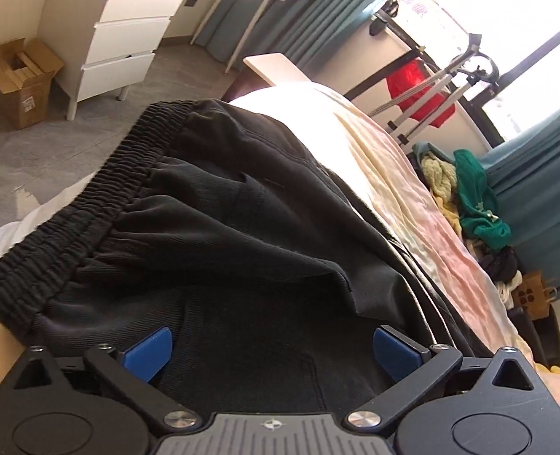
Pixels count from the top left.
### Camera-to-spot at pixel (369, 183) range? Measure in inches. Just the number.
23.5

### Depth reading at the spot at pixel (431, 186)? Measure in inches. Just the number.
57.8

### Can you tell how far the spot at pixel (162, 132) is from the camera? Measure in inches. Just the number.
12.6

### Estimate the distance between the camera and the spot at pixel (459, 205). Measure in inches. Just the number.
58.8

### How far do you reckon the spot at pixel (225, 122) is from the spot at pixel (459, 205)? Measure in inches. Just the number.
60.4

